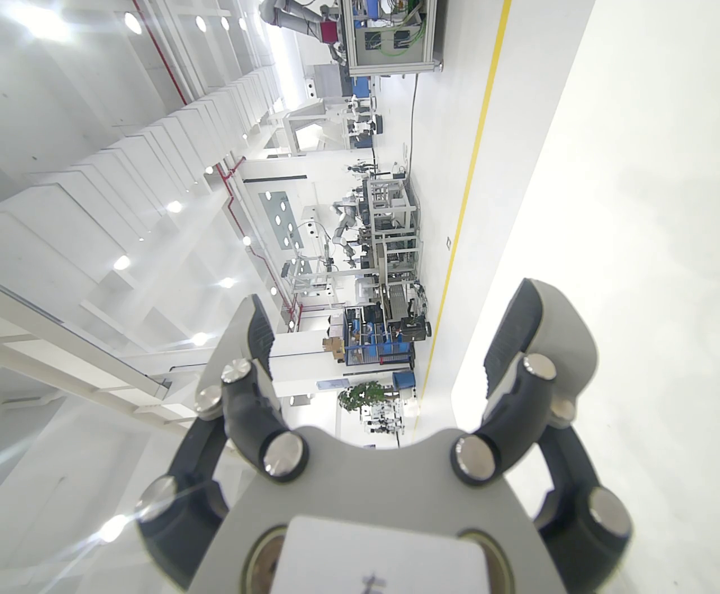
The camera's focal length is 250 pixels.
In this picture, how far from the camera is pixel (147, 337)? Tell me briefly.
The camera sees pixel (147, 337) at a depth of 3.64 metres.
How much farther from the viewer is pixel (151, 275) than pixel (539, 140)? Tell me briefly.
Compared with pixel (539, 140), pixel (151, 275) is farther from the lens by 2.03 metres.
How far is pixel (297, 68) from where the picture was taken? Tell me briefly.
Relative to the camera, pixel (297, 68) sits at a depth of 5.39 metres.
Let me know the depth of pixel (410, 221). Tell me briefly.
The camera is separated from pixel (410, 221) by 4.31 metres.
Check the photo: how much farther is pixel (327, 395) than pixel (612, 181)? Tell me briefly.
The depth of pixel (327, 395) exceeds that of pixel (612, 181) by 6.35 metres.
Measure how far pixel (151, 275) and pixel (410, 221) are from each other. Tell me briefly.
distance from pixel (151, 275) to pixel (410, 221) is roughly 3.80 metres
Distance from pixel (147, 337) to pixel (297, 68)? Tell me briefly.
From pixel (297, 68) to pixel (147, 337) it is 5.86 metres.
